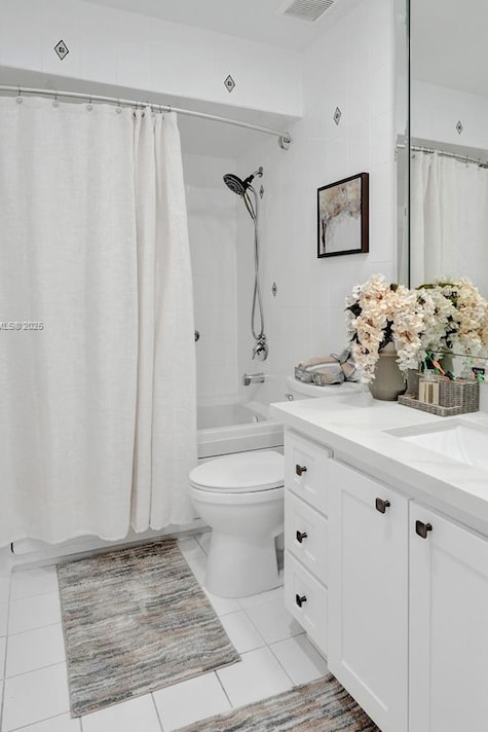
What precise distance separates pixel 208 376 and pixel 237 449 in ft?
3.74

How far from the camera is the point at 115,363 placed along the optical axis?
2.16m

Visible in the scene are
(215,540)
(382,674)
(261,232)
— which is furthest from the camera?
(261,232)

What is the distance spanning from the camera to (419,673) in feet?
3.66

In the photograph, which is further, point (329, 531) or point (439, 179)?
point (439, 179)

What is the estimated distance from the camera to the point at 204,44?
222cm

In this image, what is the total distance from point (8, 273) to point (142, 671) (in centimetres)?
156

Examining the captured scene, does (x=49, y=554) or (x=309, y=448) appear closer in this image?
(x=309, y=448)

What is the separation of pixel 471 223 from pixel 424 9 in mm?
851

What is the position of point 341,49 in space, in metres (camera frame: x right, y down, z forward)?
(0.45, -1.46, 2.12)

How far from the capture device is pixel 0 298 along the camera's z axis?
198 centimetres

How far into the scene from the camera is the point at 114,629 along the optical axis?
1.83m

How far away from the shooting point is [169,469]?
232 centimetres

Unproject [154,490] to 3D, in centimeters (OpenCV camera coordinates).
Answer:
(-42, 57, 230)

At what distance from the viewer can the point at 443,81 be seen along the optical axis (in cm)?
164

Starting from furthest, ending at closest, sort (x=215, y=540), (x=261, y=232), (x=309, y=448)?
(x=261, y=232), (x=215, y=540), (x=309, y=448)

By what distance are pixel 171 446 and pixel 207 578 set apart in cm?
58

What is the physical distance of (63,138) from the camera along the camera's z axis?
2010 mm

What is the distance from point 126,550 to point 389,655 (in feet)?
4.84

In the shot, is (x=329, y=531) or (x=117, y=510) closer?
(x=329, y=531)

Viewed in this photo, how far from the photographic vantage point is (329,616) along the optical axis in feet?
4.81

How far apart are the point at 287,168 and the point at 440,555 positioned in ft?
7.25

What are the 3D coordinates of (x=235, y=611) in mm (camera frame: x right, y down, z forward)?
(-33, 926, 1928)
